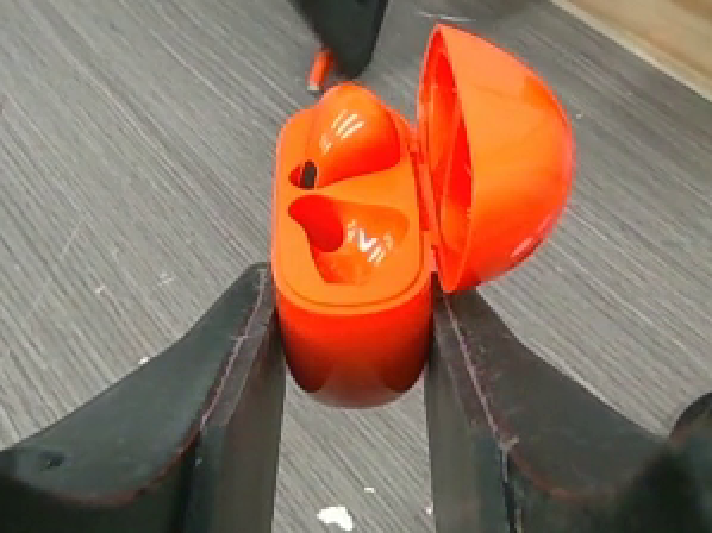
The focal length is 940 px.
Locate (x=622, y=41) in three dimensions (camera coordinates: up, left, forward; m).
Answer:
(0.101, -0.119, 0.409)

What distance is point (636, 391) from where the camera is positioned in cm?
30.6

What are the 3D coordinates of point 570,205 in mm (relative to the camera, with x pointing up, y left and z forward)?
(23, -81, 353)

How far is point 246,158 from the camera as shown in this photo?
0.37m

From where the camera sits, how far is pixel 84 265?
0.34 m

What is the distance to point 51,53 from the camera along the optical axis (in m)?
0.41

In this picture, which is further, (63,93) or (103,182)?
(63,93)

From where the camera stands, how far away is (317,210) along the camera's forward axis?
129 mm

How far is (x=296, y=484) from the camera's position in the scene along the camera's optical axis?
0.937 ft

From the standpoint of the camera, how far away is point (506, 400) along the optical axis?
0.09m

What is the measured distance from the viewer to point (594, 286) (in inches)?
13.00

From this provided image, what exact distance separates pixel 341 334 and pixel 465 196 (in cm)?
2.2

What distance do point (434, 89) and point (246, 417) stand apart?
54mm

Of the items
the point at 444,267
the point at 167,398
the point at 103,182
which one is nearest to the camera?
the point at 167,398

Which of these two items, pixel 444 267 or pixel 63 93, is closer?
pixel 444 267

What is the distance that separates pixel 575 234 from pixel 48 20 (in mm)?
254

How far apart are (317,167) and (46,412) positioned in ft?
0.66
